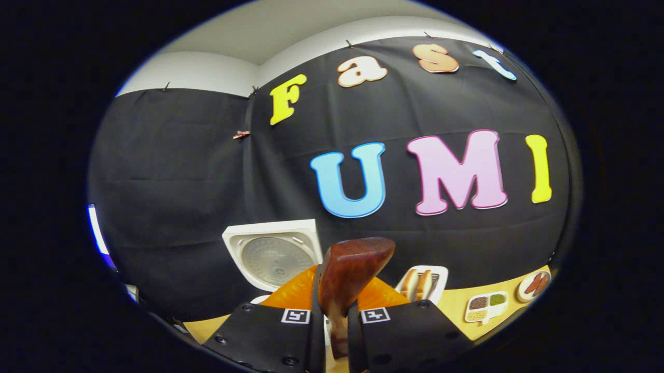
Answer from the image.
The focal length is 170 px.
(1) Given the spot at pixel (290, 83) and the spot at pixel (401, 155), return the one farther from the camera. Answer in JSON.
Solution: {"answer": "spot at pixel (290, 83)"}
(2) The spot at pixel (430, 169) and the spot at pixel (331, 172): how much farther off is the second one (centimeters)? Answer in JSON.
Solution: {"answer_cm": 17.8}
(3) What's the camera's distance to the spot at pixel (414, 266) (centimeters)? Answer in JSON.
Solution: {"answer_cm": 54.9}
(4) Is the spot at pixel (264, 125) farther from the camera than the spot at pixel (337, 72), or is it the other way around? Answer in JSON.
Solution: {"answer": "spot at pixel (264, 125)"}
